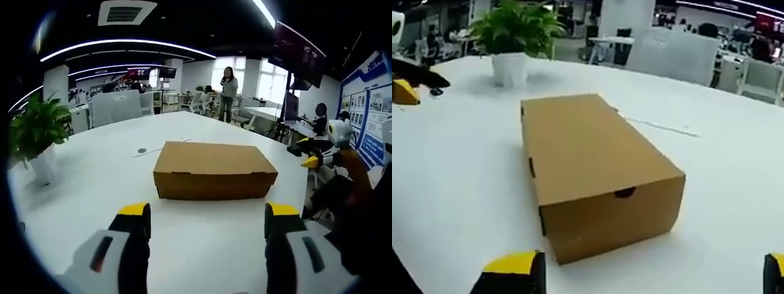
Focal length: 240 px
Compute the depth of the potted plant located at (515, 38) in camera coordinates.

around 75 cm

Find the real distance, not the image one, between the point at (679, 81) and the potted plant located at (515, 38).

around 75 cm

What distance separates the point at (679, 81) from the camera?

around 105 cm

